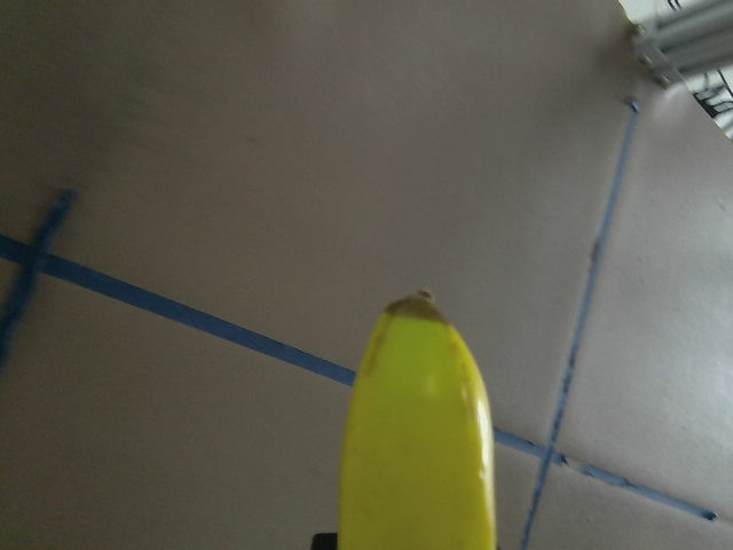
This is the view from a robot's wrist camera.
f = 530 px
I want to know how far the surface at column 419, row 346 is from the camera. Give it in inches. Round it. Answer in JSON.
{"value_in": 5}

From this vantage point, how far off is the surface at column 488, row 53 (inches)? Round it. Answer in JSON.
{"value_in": 17}

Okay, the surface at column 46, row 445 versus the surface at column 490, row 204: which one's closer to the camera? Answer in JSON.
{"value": "surface at column 46, row 445"}

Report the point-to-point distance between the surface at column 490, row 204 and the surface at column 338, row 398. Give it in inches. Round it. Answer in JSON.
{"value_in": 8}

